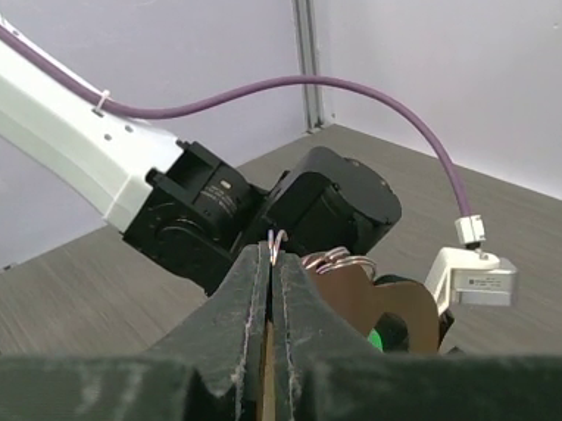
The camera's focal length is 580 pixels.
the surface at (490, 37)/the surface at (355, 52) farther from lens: surface at (355, 52)
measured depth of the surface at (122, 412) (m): 0.033
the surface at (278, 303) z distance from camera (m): 0.104
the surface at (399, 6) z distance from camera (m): 0.915
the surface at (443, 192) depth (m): 0.872
